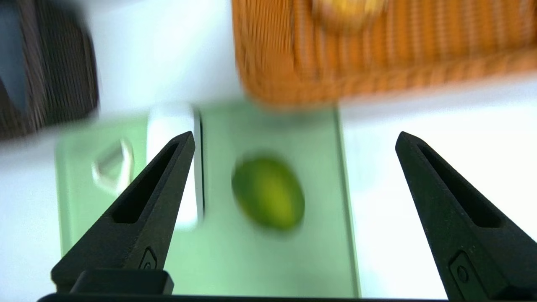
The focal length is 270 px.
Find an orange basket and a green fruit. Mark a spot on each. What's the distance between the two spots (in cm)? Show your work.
Orange basket: at (437, 42), depth ≈ 26.7 cm
Green fruit: at (267, 190), depth ≈ 24.9 cm
Offset across the image ≈ 22.1 cm
Depth offset = 26.7 - 24.9 = 1.8 cm
Total distance = sqrt(offset across the image^2 + depth offset^2) = sqrt(22.1^2 + 1.8^2) = 22.2 cm
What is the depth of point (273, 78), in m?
0.264
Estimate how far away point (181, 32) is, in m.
0.353
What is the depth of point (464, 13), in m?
0.262
